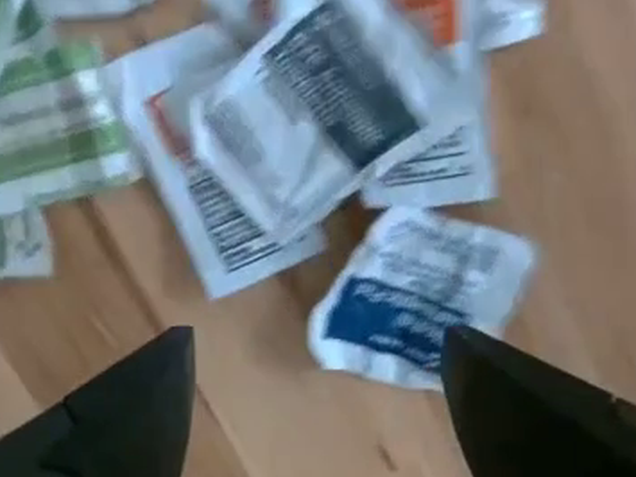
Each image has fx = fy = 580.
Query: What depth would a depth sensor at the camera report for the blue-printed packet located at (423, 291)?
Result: about 15.2cm
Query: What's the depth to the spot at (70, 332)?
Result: about 15.2cm
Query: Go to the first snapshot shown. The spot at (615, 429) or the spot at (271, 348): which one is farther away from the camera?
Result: the spot at (271, 348)
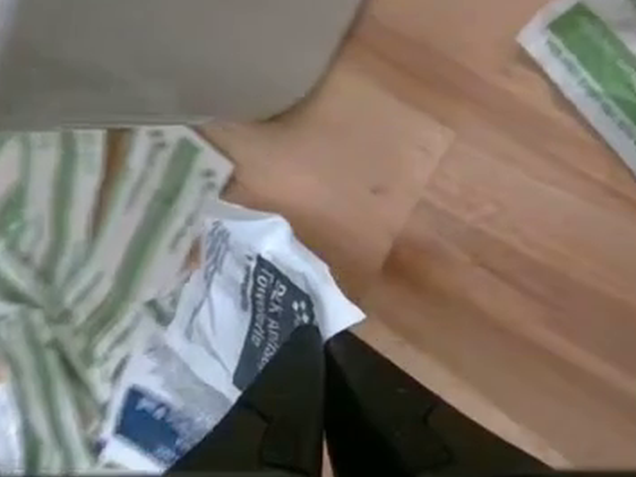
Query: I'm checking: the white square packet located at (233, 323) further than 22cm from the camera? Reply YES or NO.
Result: NO
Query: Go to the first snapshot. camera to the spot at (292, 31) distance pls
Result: about 13.5cm
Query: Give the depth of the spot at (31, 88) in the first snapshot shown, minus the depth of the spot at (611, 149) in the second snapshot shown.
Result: 3.1cm
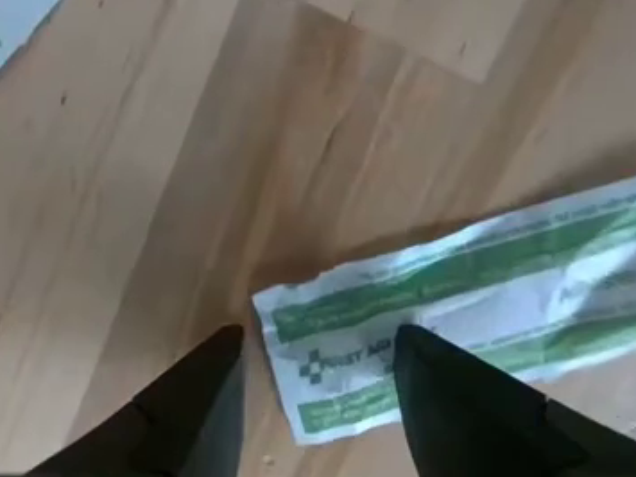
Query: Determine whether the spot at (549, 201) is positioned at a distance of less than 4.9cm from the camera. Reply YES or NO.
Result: NO
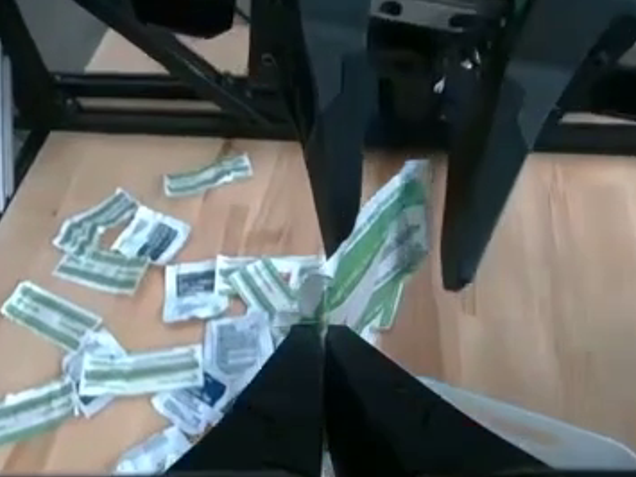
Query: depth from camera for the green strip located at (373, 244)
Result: about 13.9cm
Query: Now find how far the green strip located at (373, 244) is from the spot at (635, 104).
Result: about 11.8cm
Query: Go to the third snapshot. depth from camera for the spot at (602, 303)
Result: about 11.4cm
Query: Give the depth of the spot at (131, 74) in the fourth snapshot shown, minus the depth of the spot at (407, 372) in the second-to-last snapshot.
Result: 50.6cm
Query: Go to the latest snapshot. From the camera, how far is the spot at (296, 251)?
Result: about 47.2cm
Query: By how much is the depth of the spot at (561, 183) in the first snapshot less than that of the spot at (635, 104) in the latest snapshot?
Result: 4.8cm
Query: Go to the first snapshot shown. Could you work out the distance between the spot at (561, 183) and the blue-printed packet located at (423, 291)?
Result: about 4.4cm
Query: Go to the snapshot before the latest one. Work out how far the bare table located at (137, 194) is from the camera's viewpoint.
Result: about 9.9cm
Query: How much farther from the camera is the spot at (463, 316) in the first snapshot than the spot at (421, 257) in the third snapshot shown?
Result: 4.7cm
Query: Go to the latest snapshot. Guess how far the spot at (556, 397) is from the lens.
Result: about 39.2cm
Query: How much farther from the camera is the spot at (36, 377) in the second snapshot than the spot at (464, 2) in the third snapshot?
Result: 9.4cm
